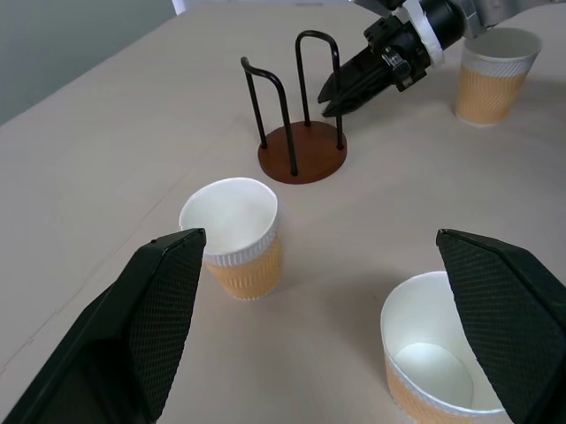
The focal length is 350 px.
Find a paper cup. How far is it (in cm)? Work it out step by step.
Position in the image: (492, 75)
Opposite edges: (461, 58), (521, 88)
Size in the image = √((521 - 461)² + (88 - 58)²) = 67 px
Real size ≈ 6.7 cm
Distance = focal length × real size / size in the image = 350 × 6.7 / 67 = 35.0 cm
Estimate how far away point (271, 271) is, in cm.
28.0
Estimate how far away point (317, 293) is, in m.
0.295
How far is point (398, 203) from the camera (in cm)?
34.2
